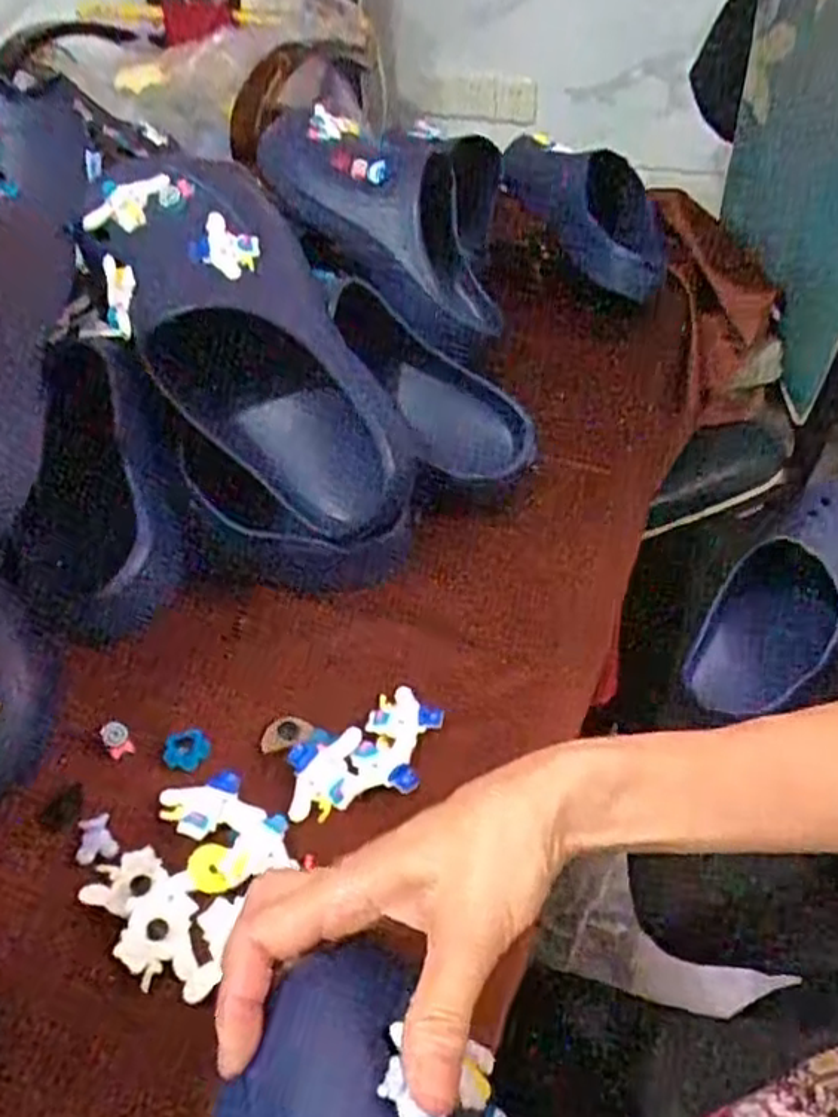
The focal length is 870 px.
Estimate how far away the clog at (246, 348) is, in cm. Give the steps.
Endpoints: (134, 158), (356, 545)
Actual span ~ 29.0 cm
Span in the image = sqrt((356 - 134)**2 + (545 - 158)**2) = 446 px
Distance from the camera = focal length * actual span / span in the image = 870 * 29.0 / 446 = 56.6 cm
